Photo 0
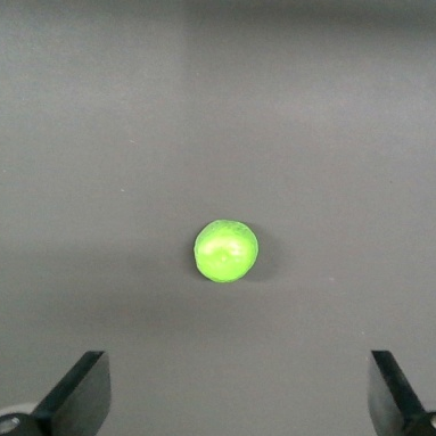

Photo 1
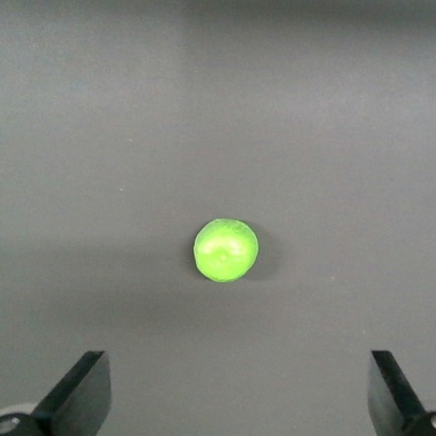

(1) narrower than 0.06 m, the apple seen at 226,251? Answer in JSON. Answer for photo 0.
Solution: {"result": false}
